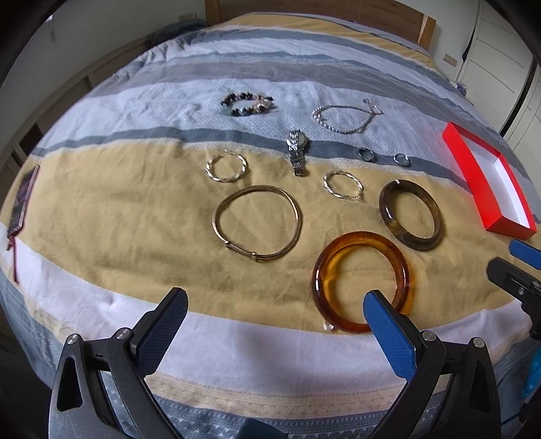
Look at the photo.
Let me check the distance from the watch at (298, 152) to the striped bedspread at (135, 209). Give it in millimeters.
Roughly 172 mm in a straight line.
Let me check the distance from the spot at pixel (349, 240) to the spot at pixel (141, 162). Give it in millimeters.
Roughly 216 mm in a straight line.
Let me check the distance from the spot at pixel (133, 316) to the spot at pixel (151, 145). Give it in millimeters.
Roughly 182 mm in a straight line.
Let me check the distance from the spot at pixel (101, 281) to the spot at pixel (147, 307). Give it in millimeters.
Roughly 57 mm in a straight line.
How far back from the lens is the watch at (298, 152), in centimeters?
Approximately 20.8 cm.
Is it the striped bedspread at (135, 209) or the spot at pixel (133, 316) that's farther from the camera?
The more distant is the striped bedspread at (135, 209).
